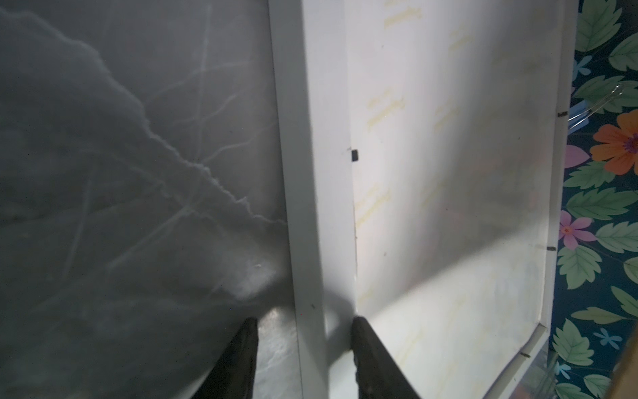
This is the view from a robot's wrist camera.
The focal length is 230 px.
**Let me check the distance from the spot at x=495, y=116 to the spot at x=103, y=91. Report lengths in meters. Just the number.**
0.196

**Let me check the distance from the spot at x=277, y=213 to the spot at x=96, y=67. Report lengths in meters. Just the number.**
0.071

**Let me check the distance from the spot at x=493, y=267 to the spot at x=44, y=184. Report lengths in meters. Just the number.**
0.240

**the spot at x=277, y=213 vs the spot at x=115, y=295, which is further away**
spot at x=277, y=213

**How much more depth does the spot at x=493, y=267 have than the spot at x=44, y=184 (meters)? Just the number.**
0.116

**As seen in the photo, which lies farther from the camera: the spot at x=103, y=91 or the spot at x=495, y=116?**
spot at x=495, y=116

